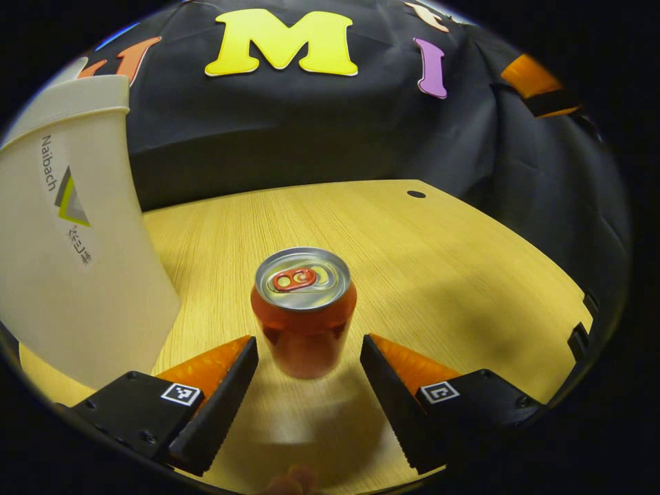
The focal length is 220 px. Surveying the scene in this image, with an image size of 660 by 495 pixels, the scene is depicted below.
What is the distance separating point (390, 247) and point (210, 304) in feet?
0.859

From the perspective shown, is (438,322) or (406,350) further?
(438,322)

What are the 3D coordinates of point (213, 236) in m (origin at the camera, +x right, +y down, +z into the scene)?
(-0.192, -0.023, 0.327)

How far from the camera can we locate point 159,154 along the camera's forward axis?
30.8 centimetres

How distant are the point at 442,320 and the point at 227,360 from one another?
0.223m

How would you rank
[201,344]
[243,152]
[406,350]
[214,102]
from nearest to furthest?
[406,350] → [201,344] → [214,102] → [243,152]

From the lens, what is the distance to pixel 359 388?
0.482 feet

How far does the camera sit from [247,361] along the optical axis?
0.110 m

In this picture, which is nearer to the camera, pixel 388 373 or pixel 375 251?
pixel 388 373

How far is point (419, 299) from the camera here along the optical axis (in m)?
0.242

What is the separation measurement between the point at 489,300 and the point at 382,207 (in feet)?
0.949

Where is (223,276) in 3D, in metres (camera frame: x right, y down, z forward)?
(-0.133, 0.042, 0.252)

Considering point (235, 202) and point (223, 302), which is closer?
point (223, 302)

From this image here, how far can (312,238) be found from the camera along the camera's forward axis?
0.331 metres

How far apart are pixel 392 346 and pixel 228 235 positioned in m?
0.307

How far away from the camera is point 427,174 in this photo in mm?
604

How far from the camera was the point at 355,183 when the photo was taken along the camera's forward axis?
1.838 ft

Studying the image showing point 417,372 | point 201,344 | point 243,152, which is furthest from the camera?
point 243,152

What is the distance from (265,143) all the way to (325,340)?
44.8 cm

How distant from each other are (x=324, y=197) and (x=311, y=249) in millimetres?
367

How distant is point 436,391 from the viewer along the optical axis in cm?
6.4

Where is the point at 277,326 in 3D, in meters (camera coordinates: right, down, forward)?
(-0.026, 0.045, 0.101)

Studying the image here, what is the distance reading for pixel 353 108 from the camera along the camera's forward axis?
16.44 inches
